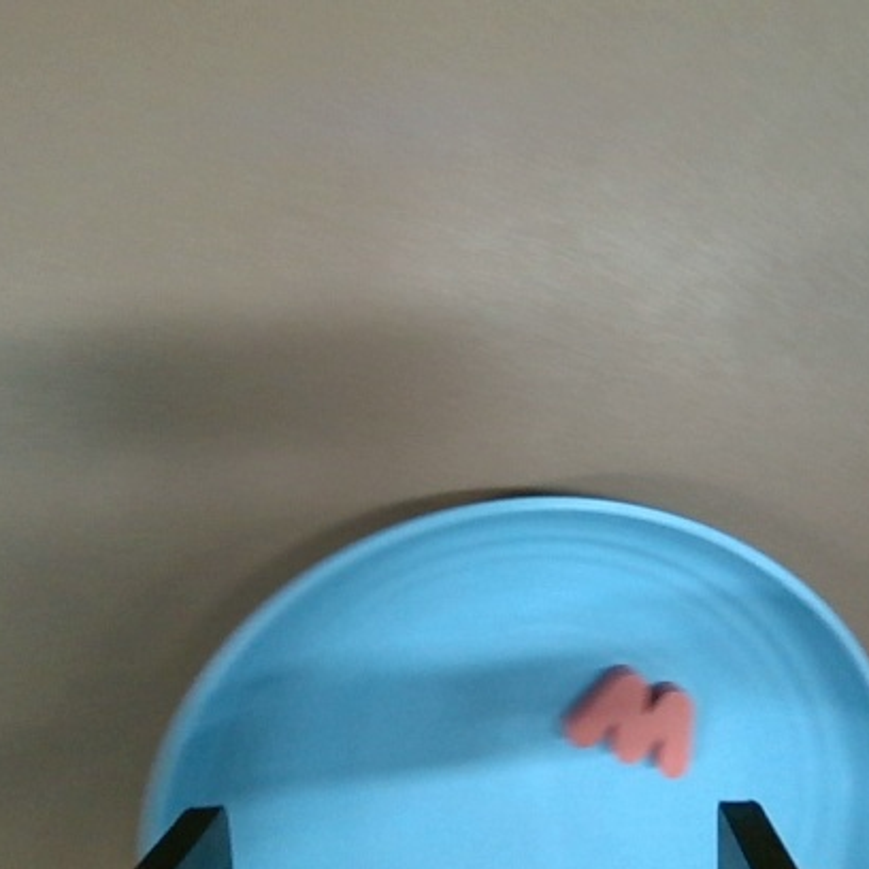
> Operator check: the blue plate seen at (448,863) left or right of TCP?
Left
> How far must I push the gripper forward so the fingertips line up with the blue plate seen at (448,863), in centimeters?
6.3 cm
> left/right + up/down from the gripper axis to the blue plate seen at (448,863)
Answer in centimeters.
1.2 cm to the left, 4.6 cm down
